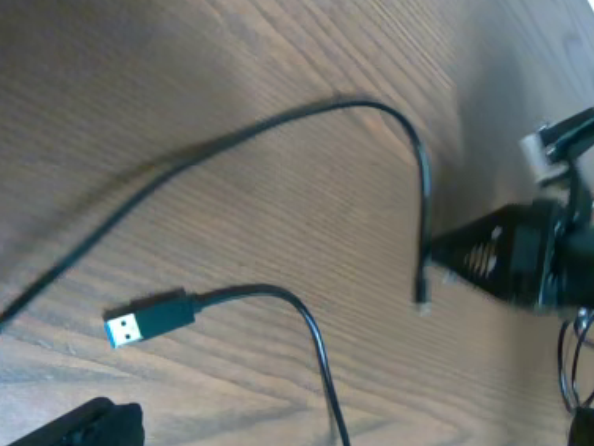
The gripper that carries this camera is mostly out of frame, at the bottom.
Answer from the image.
Question: In the approach direction, what's the distance between the fingertips and the USB plug?
[1] 131 mm
[2] 70 mm
[3] 246 mm
Answer: 1

Question: Determine the left-right offset of the USB plug from the fingertips.
[1] right 94 mm
[2] left 94 mm
Answer: 2

